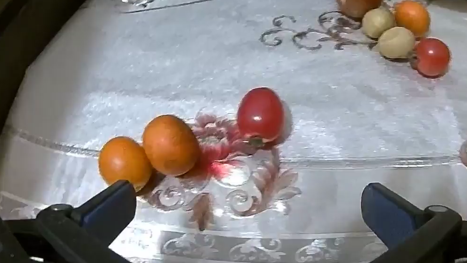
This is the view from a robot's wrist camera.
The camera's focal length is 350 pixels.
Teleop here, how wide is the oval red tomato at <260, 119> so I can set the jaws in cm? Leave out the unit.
2.9
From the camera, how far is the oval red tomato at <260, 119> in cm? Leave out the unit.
20.5
